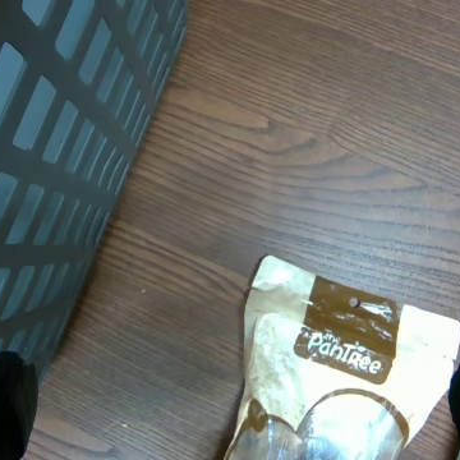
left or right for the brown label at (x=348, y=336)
right
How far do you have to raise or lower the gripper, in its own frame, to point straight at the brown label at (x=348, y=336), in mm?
down by 130 mm
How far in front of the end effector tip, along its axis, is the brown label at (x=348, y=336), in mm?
167 mm
